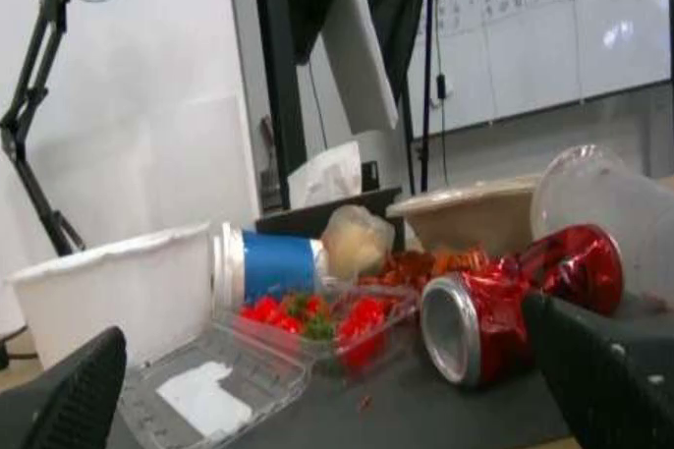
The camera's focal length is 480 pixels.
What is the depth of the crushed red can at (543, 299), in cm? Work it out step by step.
Physical size ≈ 13.0 cm
Edge pixels: (426, 345), (621, 269)
Size in pixels = √((621 - 426)² + (345 - 269)²) = 209 px
Depth = focal length · physical size / size in pixels = 480 · 13.0 / 209 = 29.9 cm
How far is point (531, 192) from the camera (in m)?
0.466
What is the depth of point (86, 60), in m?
0.804
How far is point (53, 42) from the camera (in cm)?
61.3
